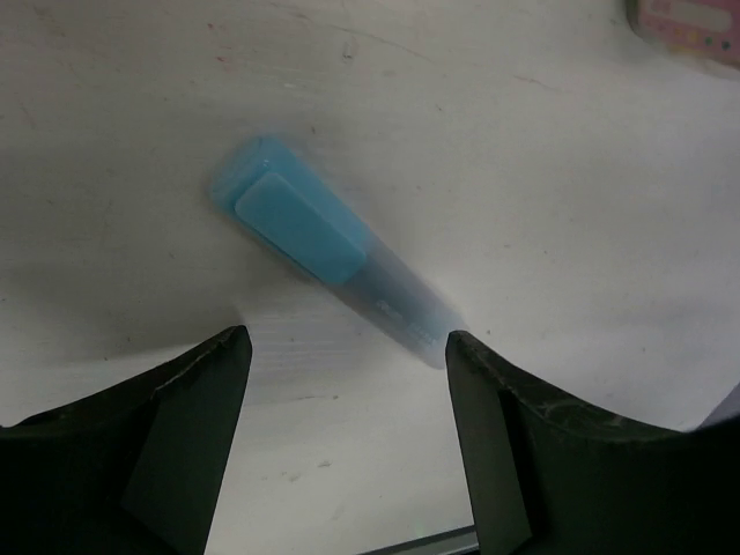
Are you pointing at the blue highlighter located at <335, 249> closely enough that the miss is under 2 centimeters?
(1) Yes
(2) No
2
